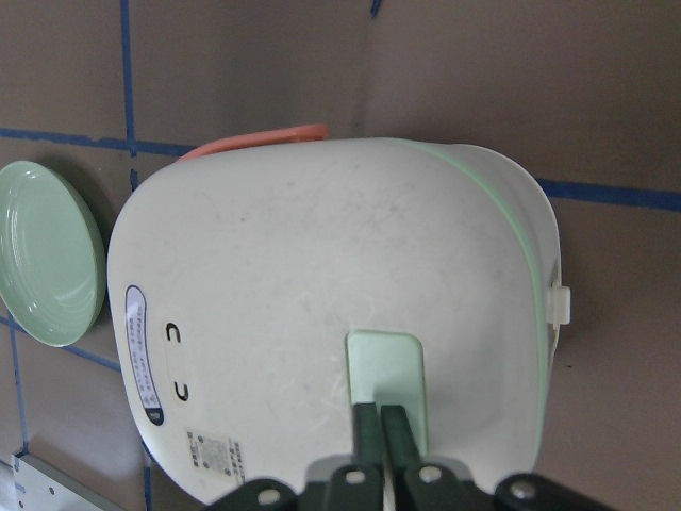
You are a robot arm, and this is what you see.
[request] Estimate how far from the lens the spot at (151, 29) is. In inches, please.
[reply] about 16.6 inches
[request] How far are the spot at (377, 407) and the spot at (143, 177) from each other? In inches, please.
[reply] about 14.9 inches
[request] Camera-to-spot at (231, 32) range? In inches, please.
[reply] about 15.1 inches
